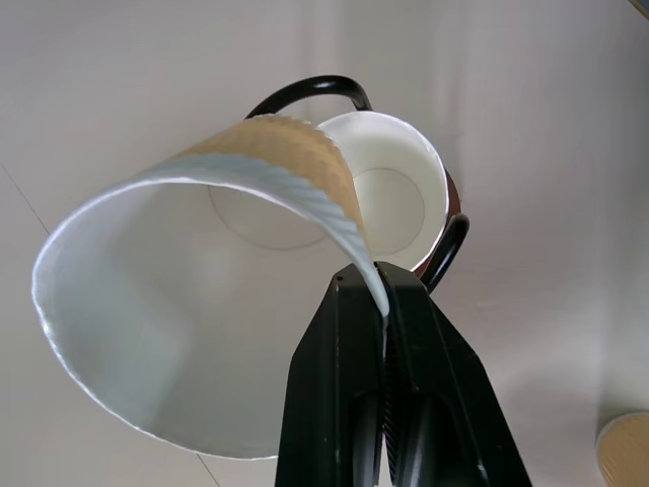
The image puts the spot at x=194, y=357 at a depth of 11.1 cm.
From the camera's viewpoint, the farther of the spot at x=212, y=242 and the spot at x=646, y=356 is the spot at x=646, y=356.
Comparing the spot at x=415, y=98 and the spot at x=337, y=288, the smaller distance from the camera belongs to the spot at x=337, y=288.
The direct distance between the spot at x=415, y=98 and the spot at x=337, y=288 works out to 20.9 cm.
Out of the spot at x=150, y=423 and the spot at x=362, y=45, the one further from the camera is the spot at x=362, y=45.
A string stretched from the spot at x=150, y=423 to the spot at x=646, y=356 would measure 27.6 cm.
